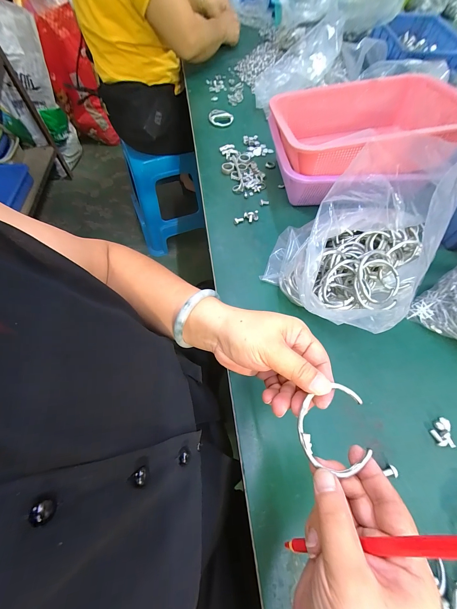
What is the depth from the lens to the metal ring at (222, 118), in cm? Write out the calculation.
Opposite edges: (208, 118), (233, 118)
Real size across the line of sight ≈ 6.4 cm
Size in pixels = 233 - 208 = 25 px
Focal length ≈ 240 px
Distance = focal length · real size / size in pixels = 240 · 6.4 / 25 = 61.4 cm
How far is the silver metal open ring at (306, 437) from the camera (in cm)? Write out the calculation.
Opposite edges: (338, 383), (338, 478)
Real size across the line of sight ≈ 7.5 cm
Size in pixels = 478 - 383 = 95 px
Distance = focal length · real size / size in pixels = 240 · 7.5 / 95 = 18.9 cm
